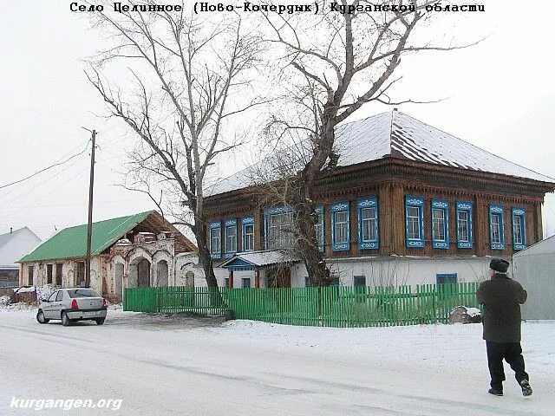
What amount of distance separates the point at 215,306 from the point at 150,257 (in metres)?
14.8

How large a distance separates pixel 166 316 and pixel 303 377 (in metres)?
19.1

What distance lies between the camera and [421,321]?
822 inches

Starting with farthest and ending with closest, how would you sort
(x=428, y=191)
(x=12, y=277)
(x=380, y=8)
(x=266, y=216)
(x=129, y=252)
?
(x=12, y=277), (x=129, y=252), (x=266, y=216), (x=428, y=191), (x=380, y=8)

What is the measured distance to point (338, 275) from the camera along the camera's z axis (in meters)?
28.8

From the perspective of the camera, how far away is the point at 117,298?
4362 centimetres

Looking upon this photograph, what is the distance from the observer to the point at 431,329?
19000 millimetres

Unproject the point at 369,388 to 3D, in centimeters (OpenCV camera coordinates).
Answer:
(144, 282, 1028)

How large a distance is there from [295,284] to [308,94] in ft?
35.3

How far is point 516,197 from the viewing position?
105 feet

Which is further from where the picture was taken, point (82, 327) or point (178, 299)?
point (178, 299)

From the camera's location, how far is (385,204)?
27078 mm

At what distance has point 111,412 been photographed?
8.50 meters

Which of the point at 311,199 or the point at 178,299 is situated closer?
the point at 311,199

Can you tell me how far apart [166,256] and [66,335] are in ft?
70.9

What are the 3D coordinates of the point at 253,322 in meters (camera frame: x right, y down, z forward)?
(-0.86, 4.13, 23.70)

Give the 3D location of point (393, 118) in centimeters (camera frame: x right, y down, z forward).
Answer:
(573, -444, 3266)

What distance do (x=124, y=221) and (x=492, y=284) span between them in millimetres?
41779

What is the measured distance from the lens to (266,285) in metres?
33.0

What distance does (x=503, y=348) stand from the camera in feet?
30.5

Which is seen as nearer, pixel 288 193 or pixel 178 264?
pixel 288 193

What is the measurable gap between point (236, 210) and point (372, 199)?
10.9 m

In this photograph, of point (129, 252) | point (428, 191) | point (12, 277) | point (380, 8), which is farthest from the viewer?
point (12, 277)
